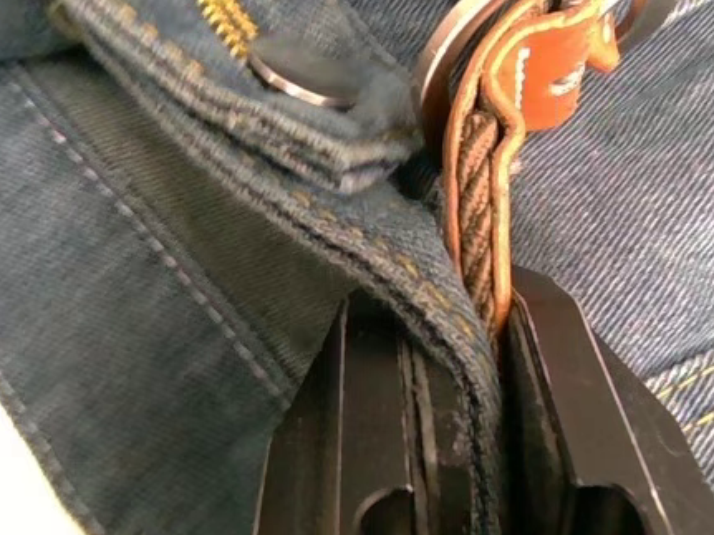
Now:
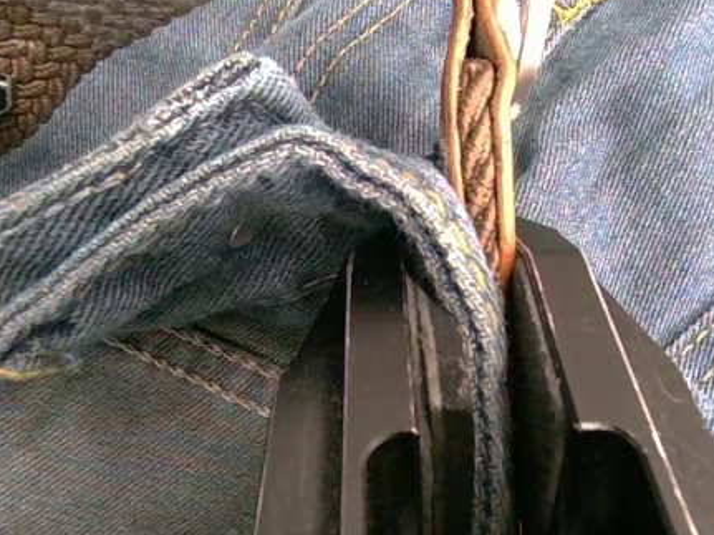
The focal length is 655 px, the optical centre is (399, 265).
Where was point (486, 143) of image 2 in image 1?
moved
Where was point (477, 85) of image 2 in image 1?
moved
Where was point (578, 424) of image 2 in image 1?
on the gripper
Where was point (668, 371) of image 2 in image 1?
on the gripper
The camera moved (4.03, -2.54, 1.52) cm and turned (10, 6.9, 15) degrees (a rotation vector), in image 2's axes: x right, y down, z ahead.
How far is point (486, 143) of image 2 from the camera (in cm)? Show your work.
In image 1: it moved, so can't triangulate
Estimated depth ≈ 7.5 cm
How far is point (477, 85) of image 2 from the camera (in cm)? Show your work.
In image 1: it moved, so can't triangulate
Estimated depth ≈ 7.5 cm
